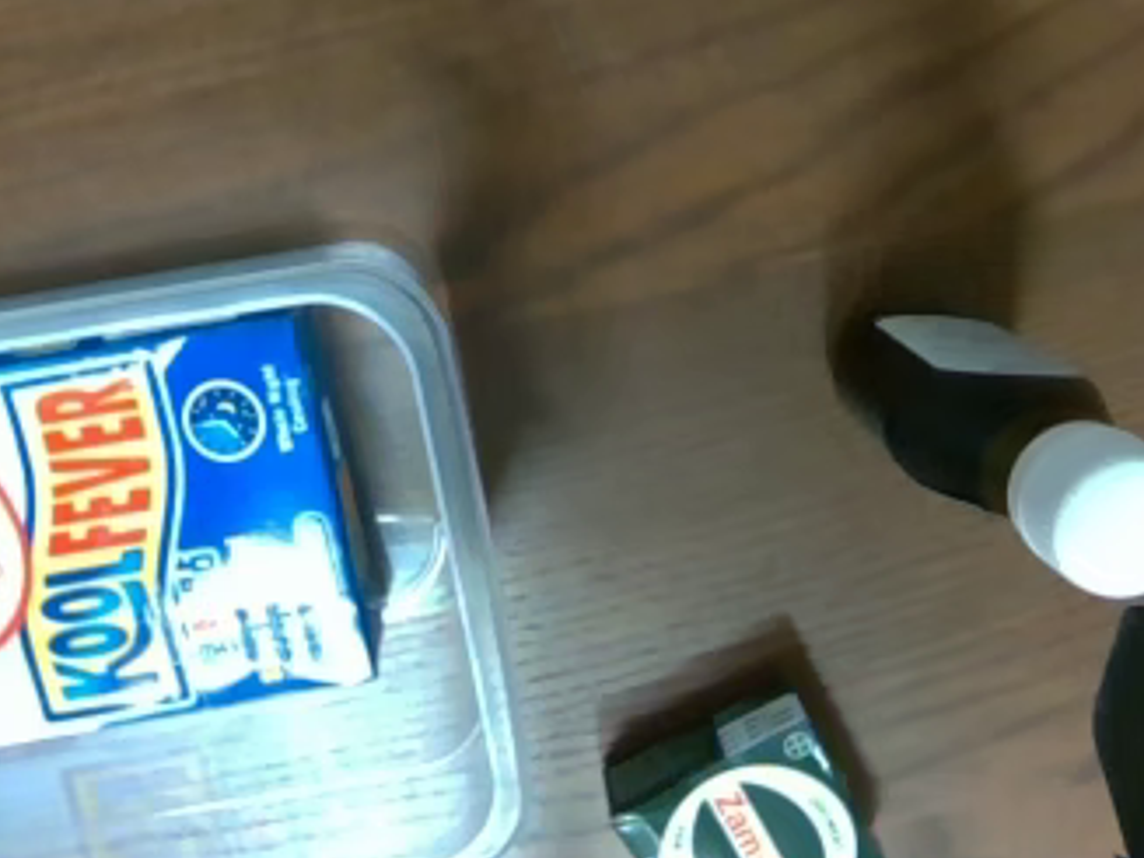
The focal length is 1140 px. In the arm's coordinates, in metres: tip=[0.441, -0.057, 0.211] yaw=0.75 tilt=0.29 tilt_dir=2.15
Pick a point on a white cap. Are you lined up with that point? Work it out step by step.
White cap: at (1100, 502)
Going straight down, the gripper lands at: (498, 285)
Error right in the picture ≈ 0.113 m
Error up in the picture ≈ -0.025 m
Picture right, in the arm's axes = (cos(yaw), sin(yaw)) = (cos(0.75), sin(0.75)) = (0.732, 0.682)
Picture up, in the arm's axes = (-sin(yaw), cos(yaw)) = (-0.682, 0.732)
Move = error right * picture right + error up * picture up = 0.113 * (0.732, 0.682) + (-0.025) * (-0.682, 0.732) = (0.100, 0.059) m
Goal = tip + move = (0.441, -0.057) + (0.100, 0.059) = (0.541, 0.002) m
Length of the move = sqrt(0.100^2 + 0.059^2) = 0.116 m
Lined up (within 0.02 m)? 0.116 >= 0.02, so no
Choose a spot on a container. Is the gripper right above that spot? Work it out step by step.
Container: at (323, 793)
Going straight down, the gripper lands at: (498, 285)
Error right in the picture ≈ -0.054 m
Error up in the picture ≈ -0.159 m
Picture right, in the arm's axes = (cos(yaw), sin(yaw)) = (cos(0.75), sin(0.75)) = (0.732, 0.682)
Picture up, in the arm's axes = (-sin(yaw), cos(yaw)) = (-0.682, 0.732)
Move = error right * picture right + error up * picture up = -0.054 * (0.732, 0.682) + (-0.159) * (-0.682, 0.732) = (0.069, -0.153) m
Goal = tip + move = (0.441, -0.057) + (0.069, -0.153) = (0.510, -0.210) m
Length of the move = sqrt(0.069^2 + (-0.153)^2) = 0.168 m
Lined up (within 0.02 m)? 0.168 >= 0.02, so no
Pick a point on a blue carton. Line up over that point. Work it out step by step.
Blue carton: at (92, 485)
Going straight down, the gripper lands at: (498, 285)
Error right in the picture ≈ -0.106 m
Error up in the picture ≈ -0.048 m
Picture right, in the arm's axes = (cos(yaw), sin(yaw)) = (cos(0.75), sin(0.75)) = (0.732, 0.682)
Picture up, in the arm's axes = (-sin(yaw), cos(yaw)) = (-0.682, 0.732)
Move = error right * picture right + error up * picture up = -0.106 * (0.732, 0.682) + (-0.048) * (-0.682, 0.732) = (-0.045, -0.107) m
Goal = tip + move = (0.441, -0.057) + (-0.045, -0.107) = (0.396, -0.164) m
Length of the move = sqrt((-0.045)^2 + (-0.107)^2) = 0.116 m
Lined up before the move (within 0.02 m)? 0.116 >= 0.02, so no
